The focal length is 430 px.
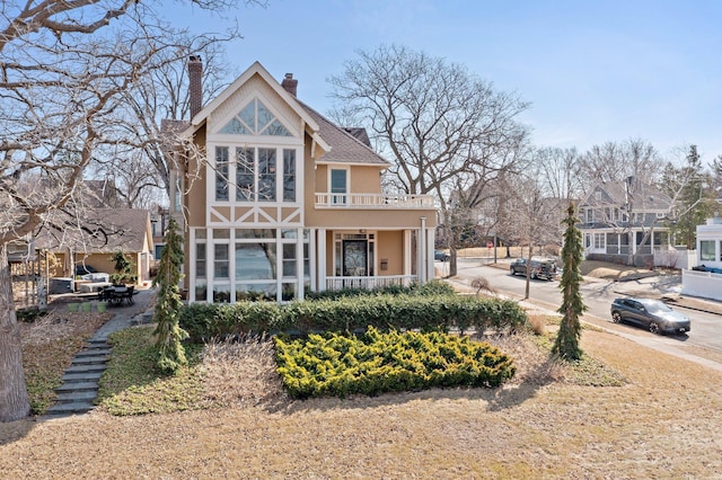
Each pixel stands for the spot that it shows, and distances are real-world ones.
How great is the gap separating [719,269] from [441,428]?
3542cm

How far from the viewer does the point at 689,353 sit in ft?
54.6

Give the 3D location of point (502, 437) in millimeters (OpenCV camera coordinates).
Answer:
(2915, 4076, 8953)

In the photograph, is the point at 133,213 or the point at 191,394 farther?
the point at 133,213

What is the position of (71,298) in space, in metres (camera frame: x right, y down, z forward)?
(-14.72, 2.96, 22.12)

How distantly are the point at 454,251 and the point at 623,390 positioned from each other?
27.3 metres

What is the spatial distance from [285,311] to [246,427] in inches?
203

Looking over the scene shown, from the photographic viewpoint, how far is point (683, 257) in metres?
39.6

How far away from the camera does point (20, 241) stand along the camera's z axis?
11.0 meters

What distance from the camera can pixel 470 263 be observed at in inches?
2098

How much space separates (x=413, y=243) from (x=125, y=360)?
16088mm

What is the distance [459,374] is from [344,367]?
311 cm

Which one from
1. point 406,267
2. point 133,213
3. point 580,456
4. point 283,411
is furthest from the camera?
point 133,213

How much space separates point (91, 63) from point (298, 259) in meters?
9.98

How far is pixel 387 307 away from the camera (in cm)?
1487

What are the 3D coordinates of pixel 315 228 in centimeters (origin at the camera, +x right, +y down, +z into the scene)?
(-192, -50, 1825)

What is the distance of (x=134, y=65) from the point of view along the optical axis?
357 inches

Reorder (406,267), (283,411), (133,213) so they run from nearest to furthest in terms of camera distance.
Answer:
(283,411) < (406,267) < (133,213)

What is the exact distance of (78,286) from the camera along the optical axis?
25281 mm

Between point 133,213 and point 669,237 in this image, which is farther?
point 669,237

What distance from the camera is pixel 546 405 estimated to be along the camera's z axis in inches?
424

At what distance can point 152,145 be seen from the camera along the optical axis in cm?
1120

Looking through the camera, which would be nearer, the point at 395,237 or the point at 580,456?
the point at 580,456
